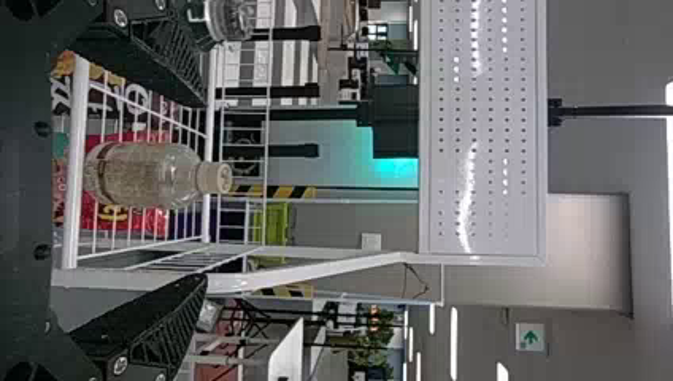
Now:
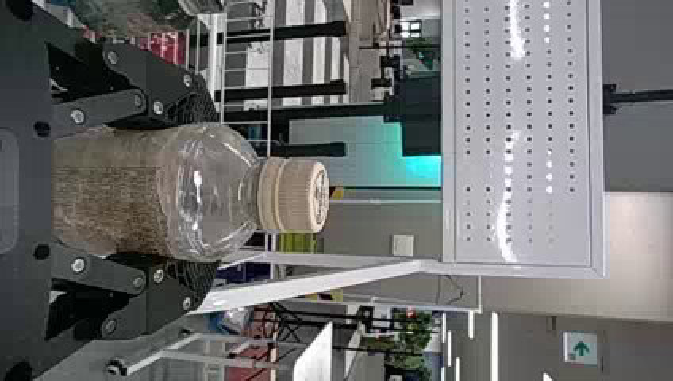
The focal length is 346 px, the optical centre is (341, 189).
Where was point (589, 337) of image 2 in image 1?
[537, 326]
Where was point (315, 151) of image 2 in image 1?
[289, 151]
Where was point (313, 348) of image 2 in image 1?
[287, 342]
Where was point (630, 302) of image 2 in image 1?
[572, 293]
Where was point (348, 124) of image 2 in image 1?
[322, 127]
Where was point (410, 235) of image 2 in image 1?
[378, 234]
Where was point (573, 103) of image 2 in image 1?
[525, 118]
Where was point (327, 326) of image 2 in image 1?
[298, 321]
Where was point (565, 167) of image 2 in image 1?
[518, 174]
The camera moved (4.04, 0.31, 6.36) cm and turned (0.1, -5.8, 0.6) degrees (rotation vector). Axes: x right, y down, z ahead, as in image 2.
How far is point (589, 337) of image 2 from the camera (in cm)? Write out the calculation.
Match in image 1: (537, 326)
Lens distortion: small
With the camera's turn undone = (537, 326) rotated by (-0.1, 5.8, -0.6) degrees = (588, 333)
Parallax in y = 333 - 337 = -4 px, too small to triangulate
Depth by eye ~ 250.5 cm
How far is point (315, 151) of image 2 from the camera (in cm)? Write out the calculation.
Match in image 1: (289, 151)
Lens distortion: small
With the camera's turn undone = (289, 151) rotated by (-0.1, 5.8, -0.6) degrees = (324, 152)
Parallax in x = 324 - 315 = 9 px, too small to triangulate
Depth by eye ~ 171.2 cm
